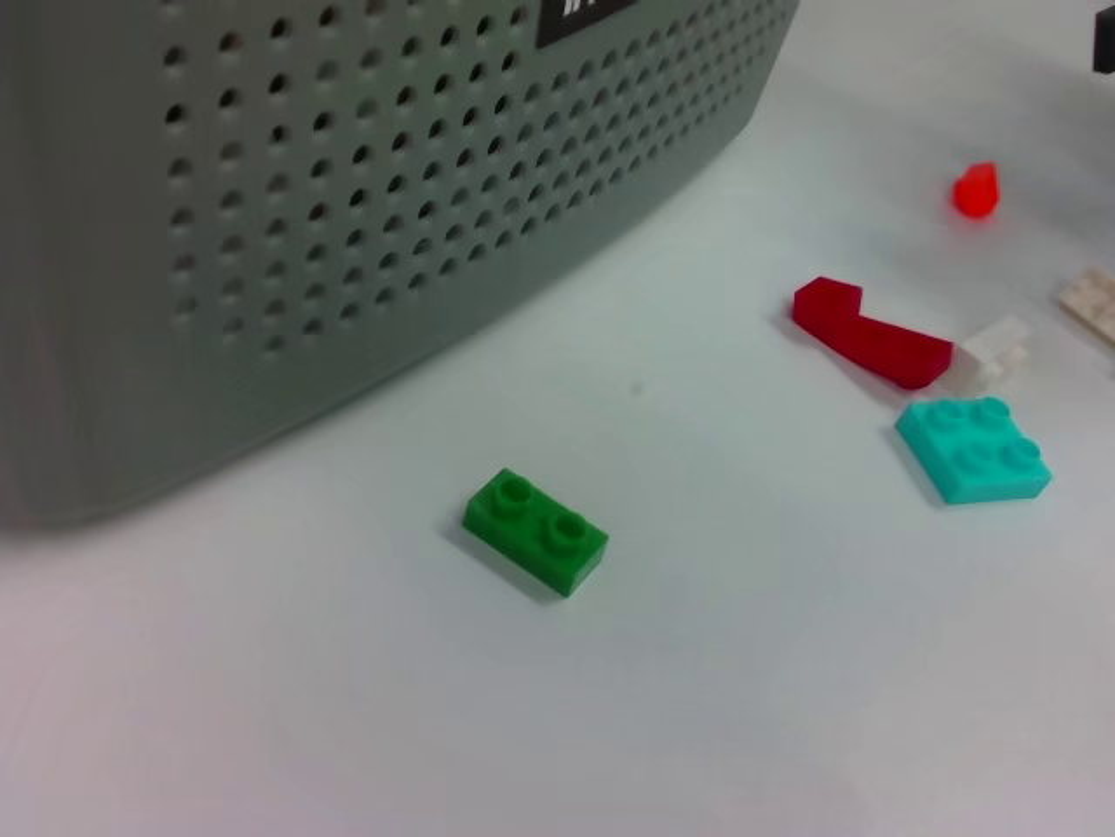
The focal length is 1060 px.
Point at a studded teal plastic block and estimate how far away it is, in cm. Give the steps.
Pixel: (969, 445)
Endpoints: (917, 455), (1035, 445)
Span in pixels = √((1035 - 917)² + (455 - 445)²) = 118 px
Physical span ≈ 3.4 cm
Distance = focal length × physical span / span in pixels = 1060 × 3.4 / 118 = 30.5 cm
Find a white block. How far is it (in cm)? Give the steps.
Pixel: (993, 356)
Endpoints: (974, 335), (1002, 381)
Span in pixels = √((1002 - 974)² + (381 - 335)²) = 54 px
Physical span ≈ 1.7 cm
Distance = focal length × physical span / span in pixels = 1060 × 1.7 / 54 = 33.4 cm
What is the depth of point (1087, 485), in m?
0.32
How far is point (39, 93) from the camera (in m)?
0.15
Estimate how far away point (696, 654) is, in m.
0.24
